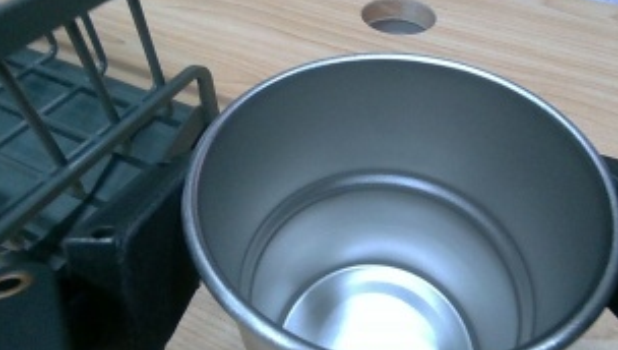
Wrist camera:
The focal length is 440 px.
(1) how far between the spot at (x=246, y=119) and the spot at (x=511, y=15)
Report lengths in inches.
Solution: Around 10.2 in.
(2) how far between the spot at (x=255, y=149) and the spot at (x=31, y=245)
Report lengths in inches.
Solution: Around 3.5 in.
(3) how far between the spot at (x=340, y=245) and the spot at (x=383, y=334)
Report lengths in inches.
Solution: Around 1.1 in.
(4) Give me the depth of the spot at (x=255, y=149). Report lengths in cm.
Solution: The camera is 9.7 cm from the spot at (x=255, y=149).
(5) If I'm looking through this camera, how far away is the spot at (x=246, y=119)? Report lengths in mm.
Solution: Looks like 92 mm.
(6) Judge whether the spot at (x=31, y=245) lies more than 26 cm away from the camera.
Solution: Nope
